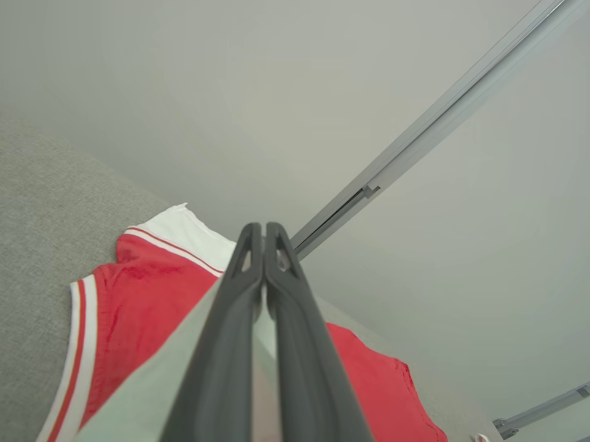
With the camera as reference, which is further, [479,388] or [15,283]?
[479,388]

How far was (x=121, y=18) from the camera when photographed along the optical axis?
48.2cm

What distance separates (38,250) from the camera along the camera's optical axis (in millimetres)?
195

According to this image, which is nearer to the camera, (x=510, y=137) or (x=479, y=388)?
(x=510, y=137)

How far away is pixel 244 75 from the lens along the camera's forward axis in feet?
1.774

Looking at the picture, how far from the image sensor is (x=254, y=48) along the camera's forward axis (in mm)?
520

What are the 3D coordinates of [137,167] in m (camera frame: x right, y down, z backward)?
(-0.339, -0.115, -0.619)

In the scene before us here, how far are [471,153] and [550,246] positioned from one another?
0.345m

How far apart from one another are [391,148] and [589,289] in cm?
68.9

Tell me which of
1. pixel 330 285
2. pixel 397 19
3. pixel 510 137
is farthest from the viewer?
pixel 330 285

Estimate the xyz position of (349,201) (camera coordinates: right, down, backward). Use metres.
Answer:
(0.122, -0.045, -0.687)

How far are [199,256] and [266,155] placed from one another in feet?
1.175

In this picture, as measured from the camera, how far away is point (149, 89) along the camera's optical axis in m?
0.543

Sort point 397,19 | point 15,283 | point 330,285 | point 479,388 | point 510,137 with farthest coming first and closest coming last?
point 479,388
point 330,285
point 510,137
point 397,19
point 15,283

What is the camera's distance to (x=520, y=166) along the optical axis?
0.658m

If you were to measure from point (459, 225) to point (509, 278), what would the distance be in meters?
0.228

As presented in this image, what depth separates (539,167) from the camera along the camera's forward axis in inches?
25.98

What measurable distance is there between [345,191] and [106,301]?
21.42 inches

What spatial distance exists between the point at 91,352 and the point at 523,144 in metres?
0.788

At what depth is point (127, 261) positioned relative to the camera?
23.5 centimetres

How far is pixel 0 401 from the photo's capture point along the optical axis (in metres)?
0.131

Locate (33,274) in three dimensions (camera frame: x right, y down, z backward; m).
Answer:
(-0.172, 0.036, -0.182)
